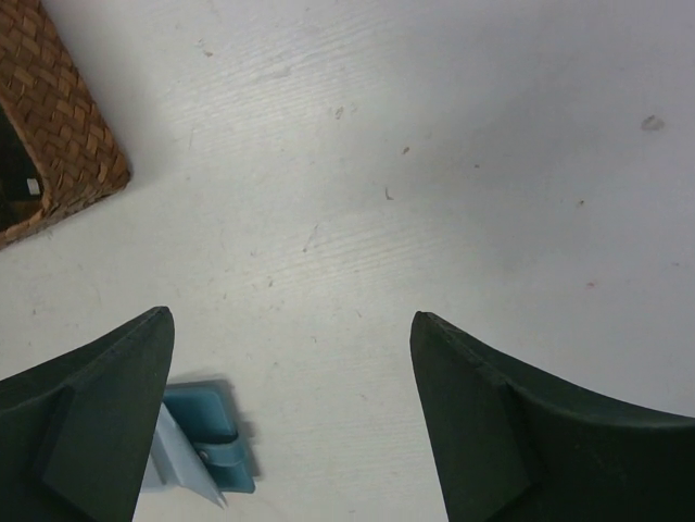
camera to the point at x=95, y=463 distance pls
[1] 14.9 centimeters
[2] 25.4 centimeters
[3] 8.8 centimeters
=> [3] 8.8 centimeters
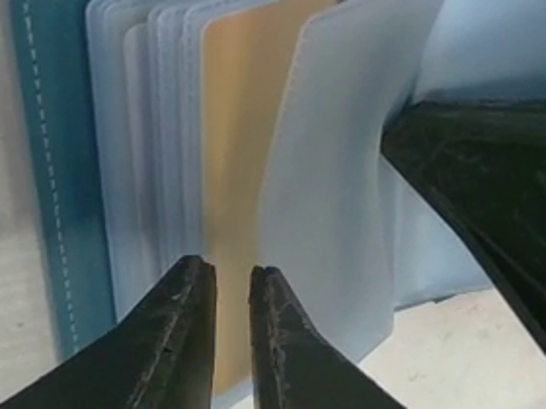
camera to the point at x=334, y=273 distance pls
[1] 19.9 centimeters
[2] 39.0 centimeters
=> [1] 19.9 centimeters
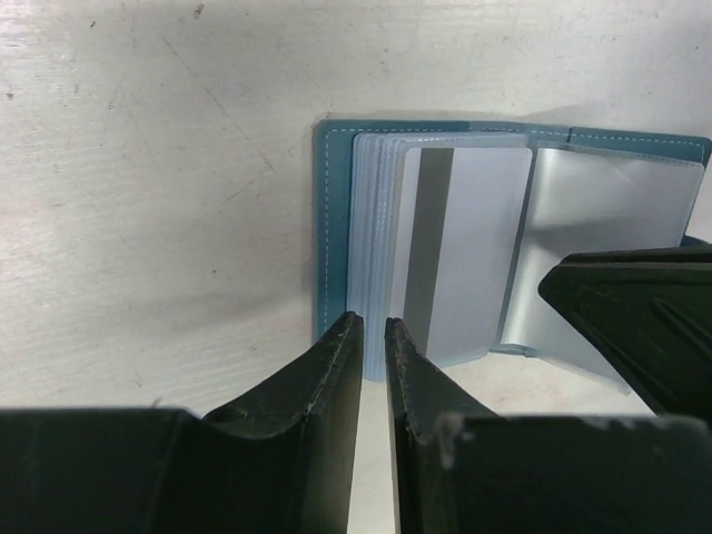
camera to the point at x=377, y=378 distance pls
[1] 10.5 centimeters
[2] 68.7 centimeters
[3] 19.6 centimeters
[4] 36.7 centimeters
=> [3] 19.6 centimeters
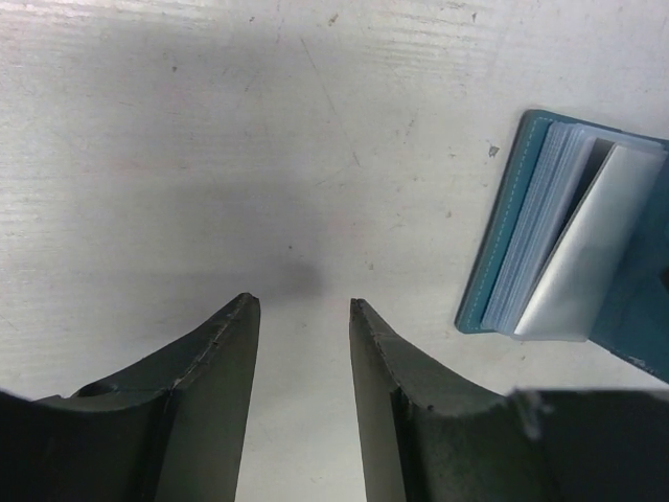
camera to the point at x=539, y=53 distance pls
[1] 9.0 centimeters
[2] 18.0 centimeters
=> [2] 18.0 centimeters
